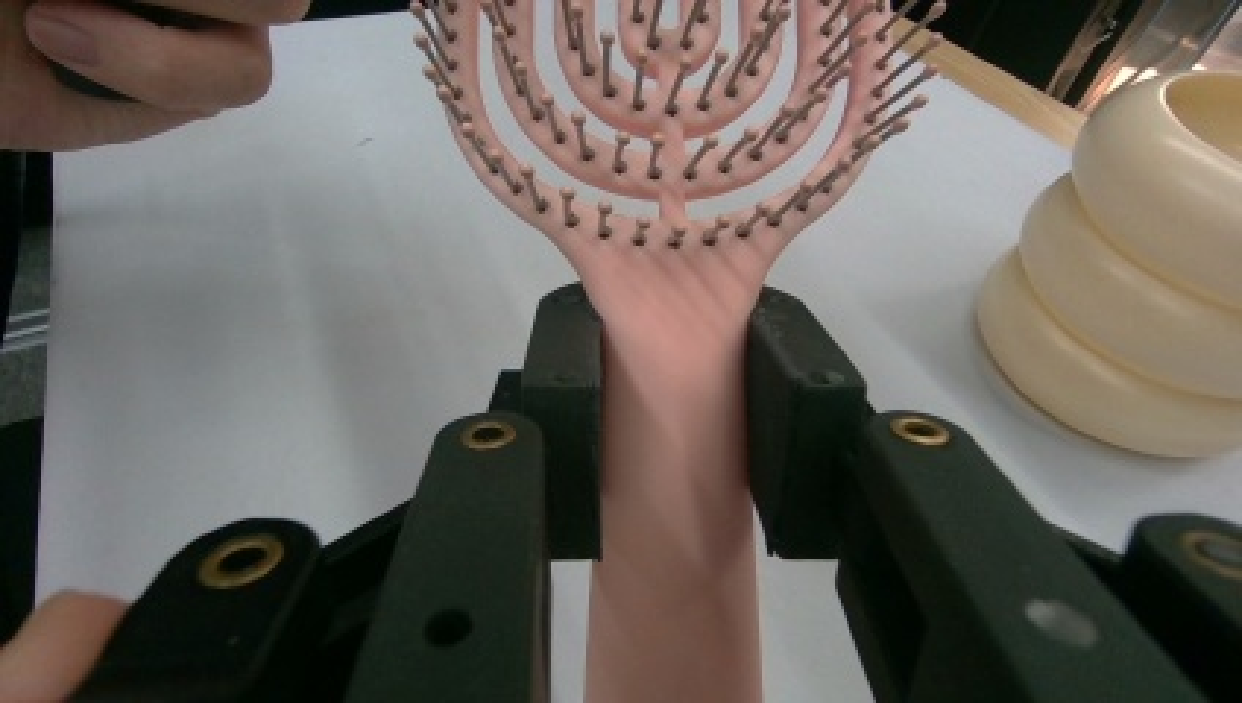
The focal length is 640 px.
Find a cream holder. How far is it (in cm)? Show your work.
Location: (1111, 300)
Opposite edges: (1110, 101), (1110, 440)
Size in the image = 440 - 101 = 339 px
True size ≈ 11.3 cm
Distance = focal length × true size / size in the image = 640 × 11.3 / 339 = 21.3 cm
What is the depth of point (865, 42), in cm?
9.0
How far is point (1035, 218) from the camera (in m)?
0.225
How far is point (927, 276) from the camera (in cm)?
28.4
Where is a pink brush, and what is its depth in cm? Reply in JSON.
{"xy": [669, 268], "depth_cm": 9.7}
